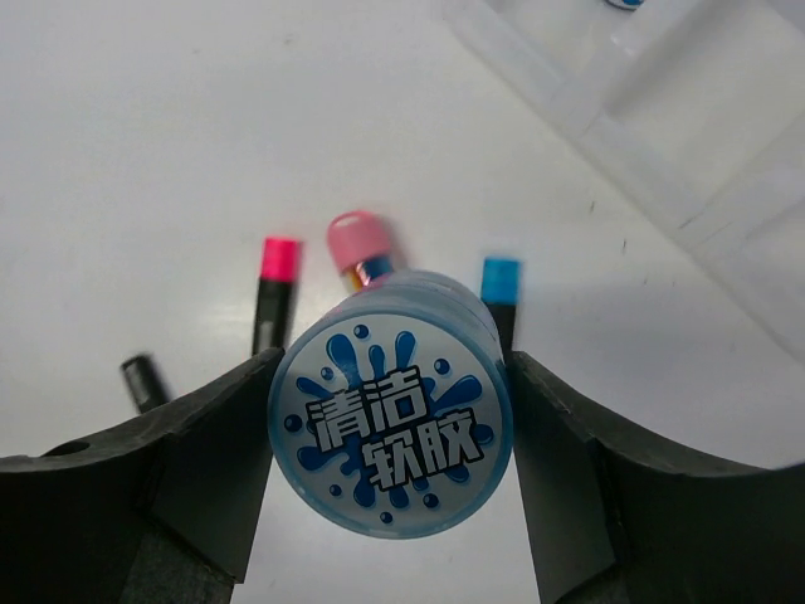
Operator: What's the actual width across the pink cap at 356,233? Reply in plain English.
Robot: I'd put it at 42 millimeters.
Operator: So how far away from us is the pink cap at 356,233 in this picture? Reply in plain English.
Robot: That's 349 millimeters.
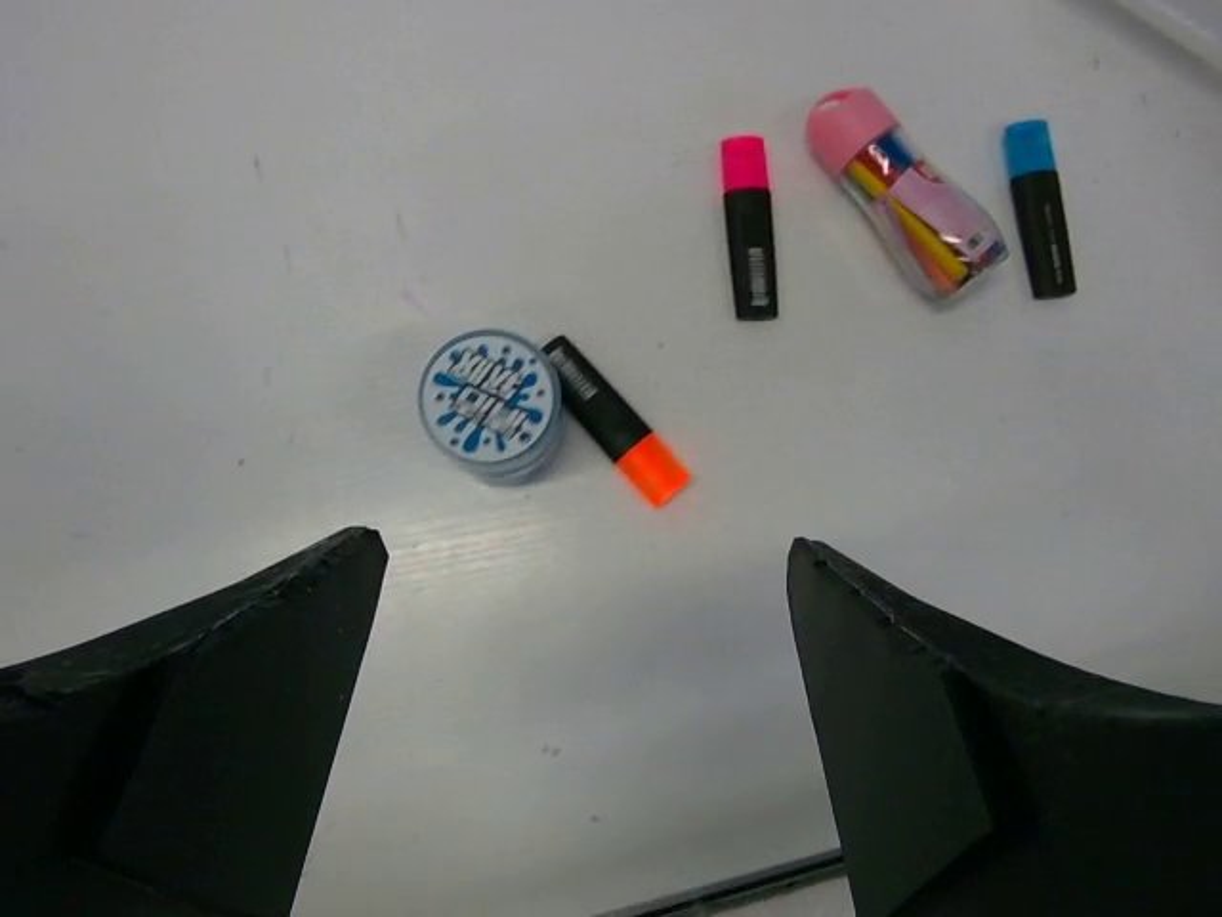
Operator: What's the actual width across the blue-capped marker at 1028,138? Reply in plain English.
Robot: I'd put it at 25 millimeters.
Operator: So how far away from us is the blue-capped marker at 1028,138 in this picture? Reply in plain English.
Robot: That's 433 millimeters.
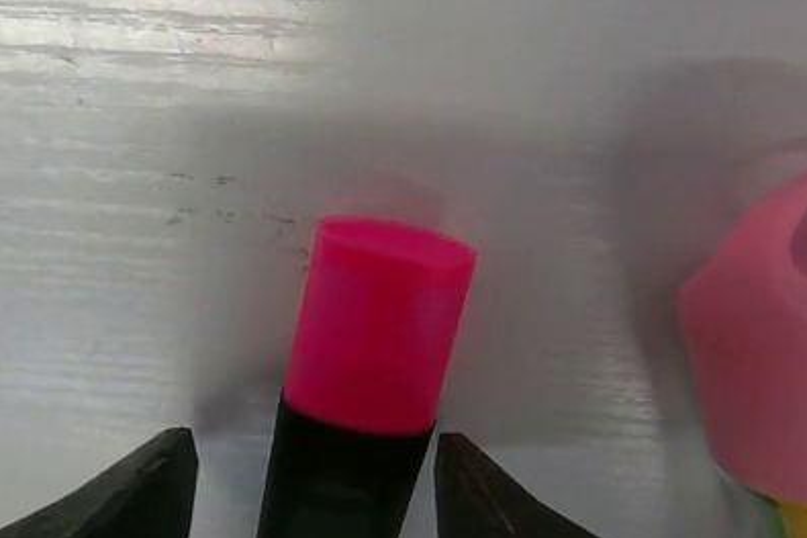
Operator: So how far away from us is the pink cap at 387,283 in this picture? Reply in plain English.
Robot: That's 125 millimeters.
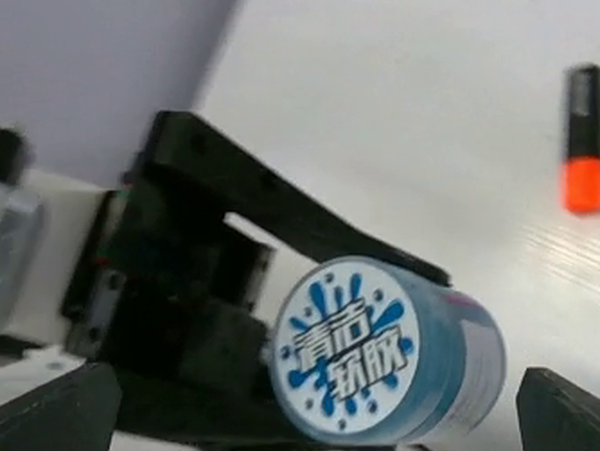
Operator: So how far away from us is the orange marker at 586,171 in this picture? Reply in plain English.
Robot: That's 473 millimeters.
